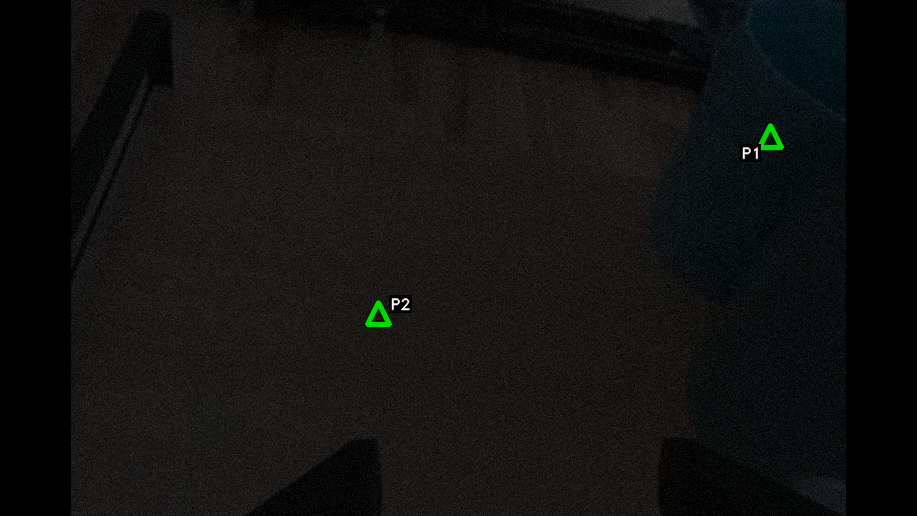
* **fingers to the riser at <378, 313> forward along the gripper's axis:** 6.2 inches
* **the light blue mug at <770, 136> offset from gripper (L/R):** right by 3.7 inches
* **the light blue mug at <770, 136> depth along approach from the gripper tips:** 6.3 inches
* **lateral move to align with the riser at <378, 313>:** left by 1.6 inches
